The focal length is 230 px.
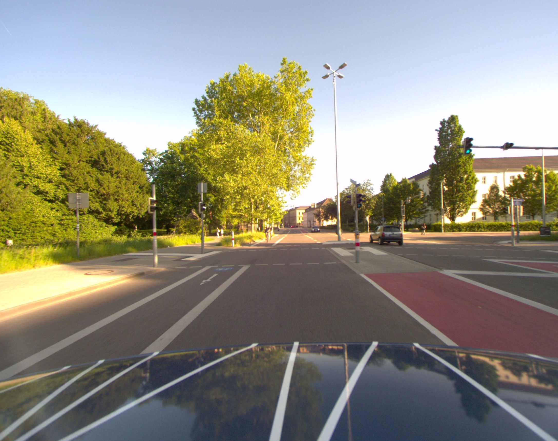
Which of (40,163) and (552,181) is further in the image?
(552,181)

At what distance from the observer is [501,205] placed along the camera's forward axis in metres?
38.2

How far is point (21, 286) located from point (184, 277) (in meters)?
4.41

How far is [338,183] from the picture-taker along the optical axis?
1847 centimetres

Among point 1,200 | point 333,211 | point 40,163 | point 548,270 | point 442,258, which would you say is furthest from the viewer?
point 333,211

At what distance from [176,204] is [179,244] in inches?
1110

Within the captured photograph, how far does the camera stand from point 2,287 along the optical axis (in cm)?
762

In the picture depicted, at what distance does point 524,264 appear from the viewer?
8.32 metres

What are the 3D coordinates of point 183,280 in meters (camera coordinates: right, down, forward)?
(-3.12, 2.01, 8.02)

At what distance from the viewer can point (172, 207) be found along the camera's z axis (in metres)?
45.5

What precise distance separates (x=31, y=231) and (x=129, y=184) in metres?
10.9

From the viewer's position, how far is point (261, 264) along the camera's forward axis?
33.1 feet

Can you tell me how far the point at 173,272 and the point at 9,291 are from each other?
4138mm

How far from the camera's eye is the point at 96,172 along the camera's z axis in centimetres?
3126

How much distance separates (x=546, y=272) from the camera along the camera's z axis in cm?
686

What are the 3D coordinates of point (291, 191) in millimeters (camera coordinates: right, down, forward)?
(2668, -5246, 43360)

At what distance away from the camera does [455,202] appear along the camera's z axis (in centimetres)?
3787

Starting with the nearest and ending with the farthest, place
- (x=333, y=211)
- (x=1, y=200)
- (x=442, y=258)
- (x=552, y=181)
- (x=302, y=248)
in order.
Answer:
(x=442, y=258) < (x=302, y=248) < (x=1, y=200) < (x=552, y=181) < (x=333, y=211)

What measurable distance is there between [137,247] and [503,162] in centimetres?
7248

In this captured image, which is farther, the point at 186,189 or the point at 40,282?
the point at 186,189

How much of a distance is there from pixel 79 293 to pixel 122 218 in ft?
98.1

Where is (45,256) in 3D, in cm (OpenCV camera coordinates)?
(-1006, 159, 1099)

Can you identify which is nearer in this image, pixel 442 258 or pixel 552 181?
pixel 442 258
